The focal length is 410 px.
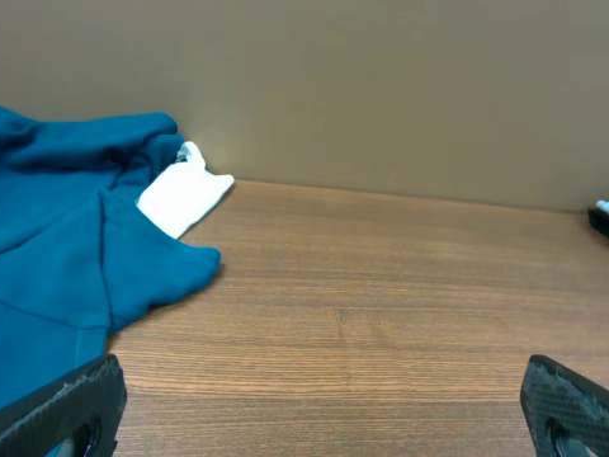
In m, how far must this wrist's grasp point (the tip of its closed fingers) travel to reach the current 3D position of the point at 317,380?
0.232

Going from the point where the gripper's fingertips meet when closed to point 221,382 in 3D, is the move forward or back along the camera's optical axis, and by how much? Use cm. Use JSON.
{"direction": "forward", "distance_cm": 20.5}

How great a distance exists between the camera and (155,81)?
0.542 metres

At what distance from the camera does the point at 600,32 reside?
520mm

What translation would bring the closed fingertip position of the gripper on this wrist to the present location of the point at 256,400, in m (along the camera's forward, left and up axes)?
(0.195, 0.037, -0.087)

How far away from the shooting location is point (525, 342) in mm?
378

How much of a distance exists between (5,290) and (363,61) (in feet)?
1.493

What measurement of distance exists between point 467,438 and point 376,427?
0.066 metres

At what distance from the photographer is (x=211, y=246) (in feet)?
1.475

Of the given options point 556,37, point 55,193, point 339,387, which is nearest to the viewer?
point 339,387

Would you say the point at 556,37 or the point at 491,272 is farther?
the point at 556,37

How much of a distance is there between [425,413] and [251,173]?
0.422m

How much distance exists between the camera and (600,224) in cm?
63.6

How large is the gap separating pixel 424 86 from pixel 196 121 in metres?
0.316

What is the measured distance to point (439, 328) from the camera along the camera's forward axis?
38.0cm

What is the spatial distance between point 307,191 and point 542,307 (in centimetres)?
33.8

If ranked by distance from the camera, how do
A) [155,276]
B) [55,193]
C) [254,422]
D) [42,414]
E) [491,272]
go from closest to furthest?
[42,414] < [254,422] < [155,276] < [55,193] < [491,272]

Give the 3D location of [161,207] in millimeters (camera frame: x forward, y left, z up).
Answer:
(471, 159, 23)

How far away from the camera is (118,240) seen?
0.391 meters

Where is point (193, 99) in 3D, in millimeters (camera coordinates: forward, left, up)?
(556, 147, 171)

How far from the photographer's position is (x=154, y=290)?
35.5 centimetres

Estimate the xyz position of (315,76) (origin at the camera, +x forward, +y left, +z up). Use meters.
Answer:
(0.545, -0.015, 0.201)

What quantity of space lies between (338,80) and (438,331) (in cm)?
34.9

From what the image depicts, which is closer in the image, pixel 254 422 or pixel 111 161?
pixel 254 422

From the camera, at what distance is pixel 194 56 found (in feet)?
1.725

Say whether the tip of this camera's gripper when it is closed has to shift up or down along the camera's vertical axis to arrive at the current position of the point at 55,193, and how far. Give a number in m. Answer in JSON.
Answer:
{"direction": "up", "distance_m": 0.070}

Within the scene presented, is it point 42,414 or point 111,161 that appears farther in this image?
point 111,161
